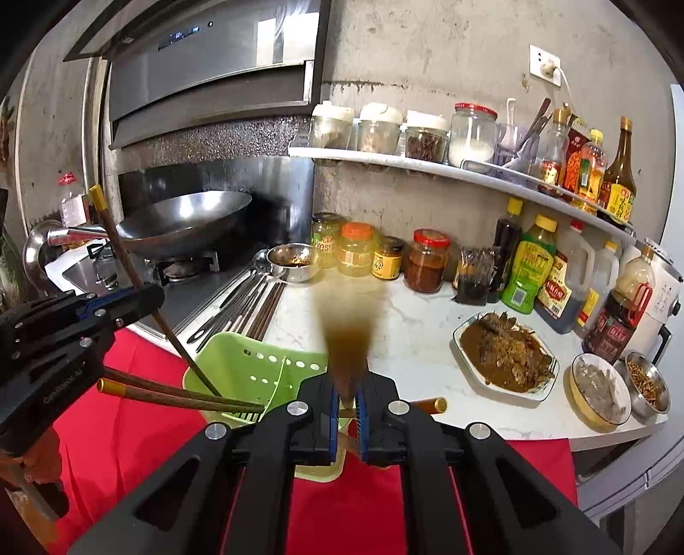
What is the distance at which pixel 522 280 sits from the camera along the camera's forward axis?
519 mm

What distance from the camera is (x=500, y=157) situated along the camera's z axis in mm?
387

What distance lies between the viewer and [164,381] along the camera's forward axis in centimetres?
31.0

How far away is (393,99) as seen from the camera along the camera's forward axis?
0.46 metres

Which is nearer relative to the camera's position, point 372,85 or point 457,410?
point 457,410

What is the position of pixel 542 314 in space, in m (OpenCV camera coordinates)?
(0.496, 0.057, 0.524)

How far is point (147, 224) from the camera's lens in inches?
21.54

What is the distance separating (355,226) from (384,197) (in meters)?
0.10

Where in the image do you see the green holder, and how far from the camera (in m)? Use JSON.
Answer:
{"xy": [257, 372], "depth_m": 0.258}

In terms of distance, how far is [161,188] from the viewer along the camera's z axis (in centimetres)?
71.6

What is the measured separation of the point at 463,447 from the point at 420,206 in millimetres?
583

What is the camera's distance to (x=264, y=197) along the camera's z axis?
652 millimetres

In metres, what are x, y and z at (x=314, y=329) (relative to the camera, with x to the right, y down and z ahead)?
(-0.054, 0.067, 0.461)

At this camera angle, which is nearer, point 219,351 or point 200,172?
point 219,351

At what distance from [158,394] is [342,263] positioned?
0.52 m

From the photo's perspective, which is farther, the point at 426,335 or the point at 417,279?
the point at 417,279

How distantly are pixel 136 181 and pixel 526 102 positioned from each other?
128.0cm

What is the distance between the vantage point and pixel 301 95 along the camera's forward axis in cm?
46.4
